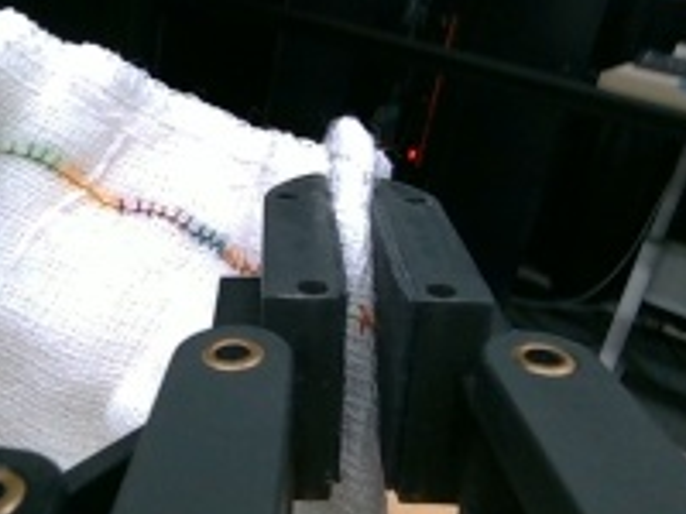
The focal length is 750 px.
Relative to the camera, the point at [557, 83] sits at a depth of 110 centimeters.
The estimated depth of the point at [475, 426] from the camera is 8 centimeters.
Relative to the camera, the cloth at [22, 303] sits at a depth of 13 centimeters.
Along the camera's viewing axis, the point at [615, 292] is 203 centimeters out.
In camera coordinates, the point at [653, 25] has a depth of 191 centimeters.
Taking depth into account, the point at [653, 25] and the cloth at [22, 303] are 206 centimeters apart.
